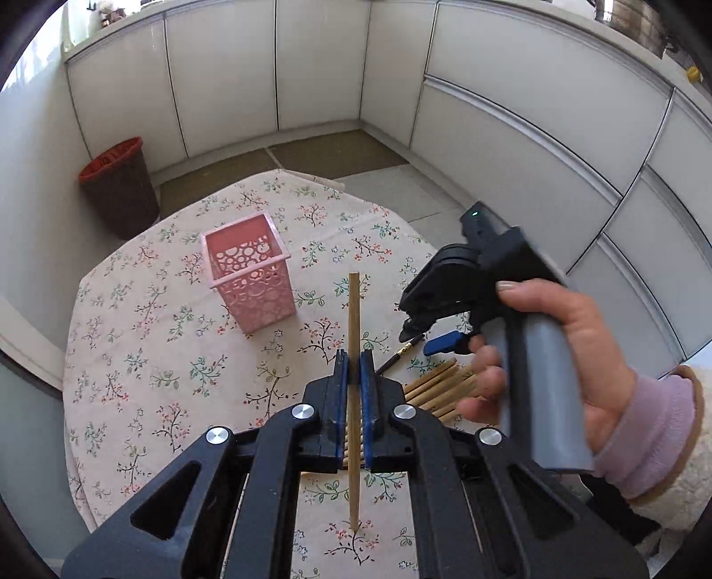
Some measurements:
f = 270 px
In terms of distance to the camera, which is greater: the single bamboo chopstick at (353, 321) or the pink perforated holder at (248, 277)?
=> the pink perforated holder
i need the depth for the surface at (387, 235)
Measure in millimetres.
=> roughly 407 mm
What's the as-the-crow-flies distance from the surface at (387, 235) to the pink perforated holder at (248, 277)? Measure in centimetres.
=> roughly 24.0 cm
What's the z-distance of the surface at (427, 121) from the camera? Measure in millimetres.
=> roughly 818 mm
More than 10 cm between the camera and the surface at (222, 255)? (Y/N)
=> Y
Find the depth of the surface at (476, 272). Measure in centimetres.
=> roughly 15.5 cm
